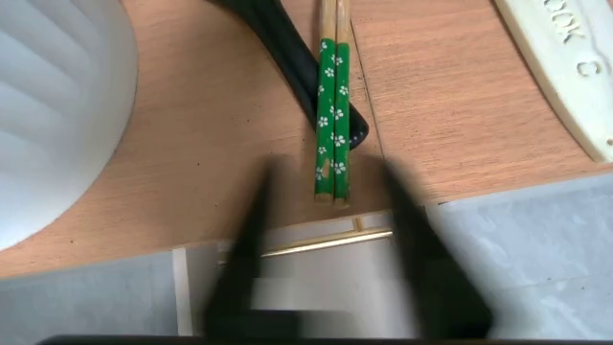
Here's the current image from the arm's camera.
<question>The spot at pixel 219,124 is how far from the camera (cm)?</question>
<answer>The depth of the spot at pixel 219,124 is 17 centimetres.</answer>
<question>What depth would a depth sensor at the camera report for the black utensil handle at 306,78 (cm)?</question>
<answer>The distance from the camera to the black utensil handle at 306,78 comes out to 16 centimetres.</answer>
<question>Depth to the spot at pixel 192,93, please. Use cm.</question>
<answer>The range from the camera to the spot at pixel 192,93 is 17 centimetres.</answer>
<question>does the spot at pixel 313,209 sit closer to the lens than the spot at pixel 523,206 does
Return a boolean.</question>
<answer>true</answer>
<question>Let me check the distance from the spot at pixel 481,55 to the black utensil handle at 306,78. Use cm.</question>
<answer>The distance separating the spot at pixel 481,55 and the black utensil handle at 306,78 is roughly 10 centimetres.</answer>
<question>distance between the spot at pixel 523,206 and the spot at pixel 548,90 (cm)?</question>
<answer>The distance of the spot at pixel 523,206 from the spot at pixel 548,90 is about 91 centimetres.</answer>
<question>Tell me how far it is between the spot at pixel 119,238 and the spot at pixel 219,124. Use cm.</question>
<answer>The straight-line distance between the spot at pixel 119,238 and the spot at pixel 219,124 is 8 centimetres.</answer>
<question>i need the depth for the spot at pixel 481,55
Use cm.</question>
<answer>The estimated depth of the spot at pixel 481,55 from the camera is 18 centimetres.</answer>
